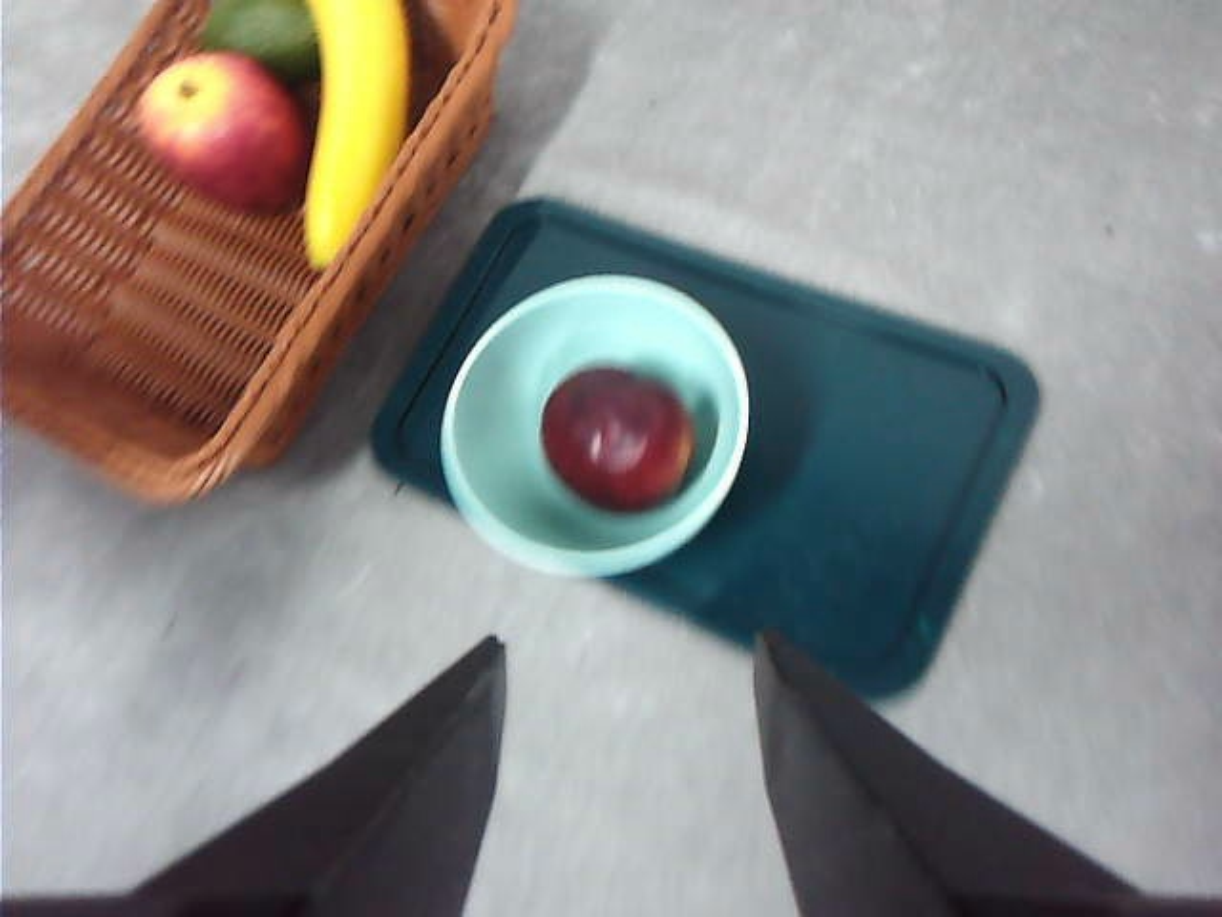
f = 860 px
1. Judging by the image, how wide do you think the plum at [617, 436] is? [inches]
approx. 2.4 in
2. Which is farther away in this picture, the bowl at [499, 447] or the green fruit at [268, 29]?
the green fruit
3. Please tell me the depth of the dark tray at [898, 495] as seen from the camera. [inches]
approx. 14.0 in
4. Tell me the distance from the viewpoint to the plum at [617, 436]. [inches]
approx. 12.8 in
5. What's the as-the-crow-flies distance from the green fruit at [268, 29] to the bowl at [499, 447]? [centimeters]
approx. 24.5 cm
